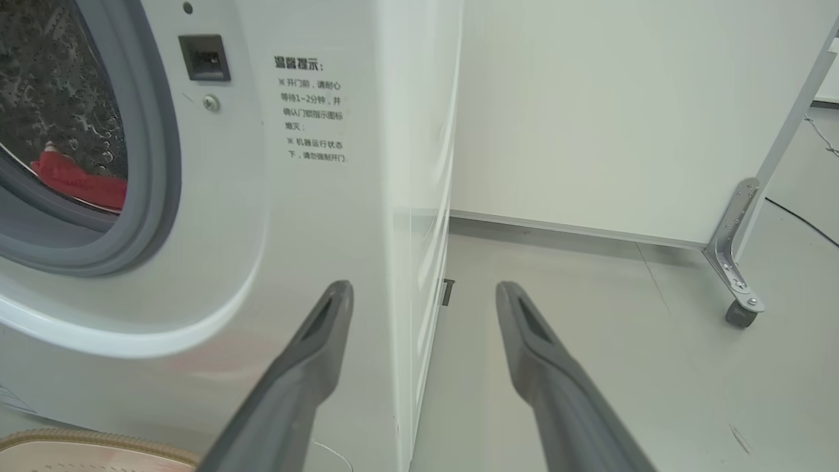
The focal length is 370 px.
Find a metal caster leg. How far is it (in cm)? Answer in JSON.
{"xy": [746, 308], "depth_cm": 61.9}
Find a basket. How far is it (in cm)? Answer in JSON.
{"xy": [36, 465], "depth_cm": 34.5}
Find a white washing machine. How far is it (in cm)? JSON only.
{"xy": [298, 157], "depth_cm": 17.3}
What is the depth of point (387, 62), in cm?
14.9
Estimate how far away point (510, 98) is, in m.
0.654
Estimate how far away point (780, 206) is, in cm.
105.0
